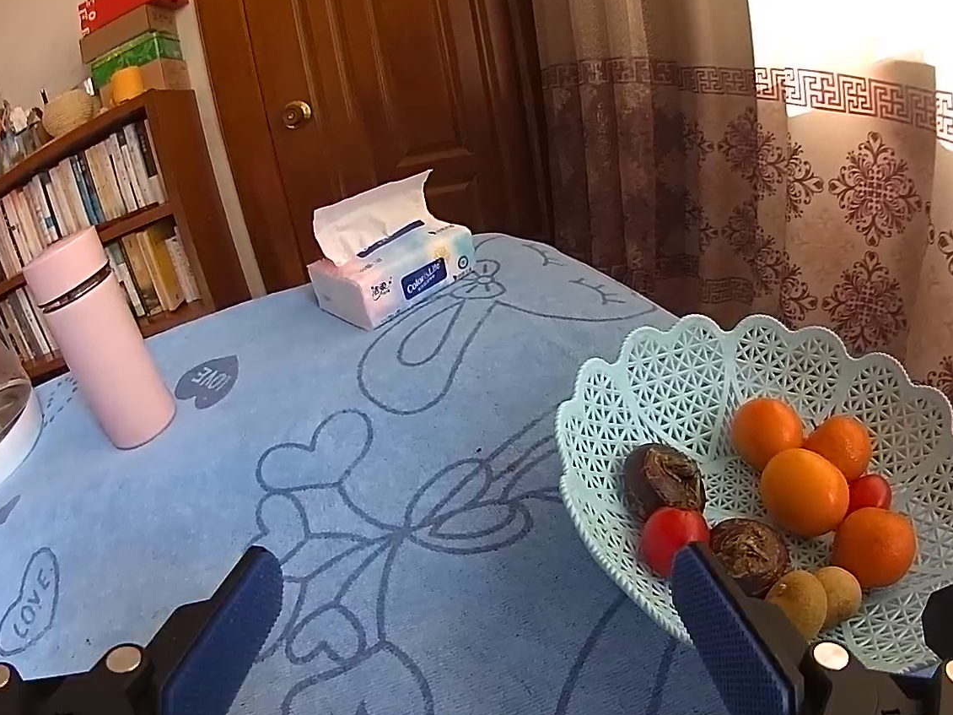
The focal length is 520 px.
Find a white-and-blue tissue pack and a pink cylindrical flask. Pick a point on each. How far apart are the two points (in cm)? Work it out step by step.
White-and-blue tissue pack: pixel (394, 270), depth ≈ 40.7 cm
Pink cylindrical flask: pixel (103, 346), depth ≈ 29.1 cm
Offset in the image plane ≈ 20.4 cm
Depth offset = 40.7 - 29.1 = 11.6 cm
Straight-line distance = √(offset in the image plane² + depth offset²) = √(20.4² + 11.6²) = 23.5 cm
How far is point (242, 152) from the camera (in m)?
1.082
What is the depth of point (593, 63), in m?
0.751
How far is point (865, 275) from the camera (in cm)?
52.4
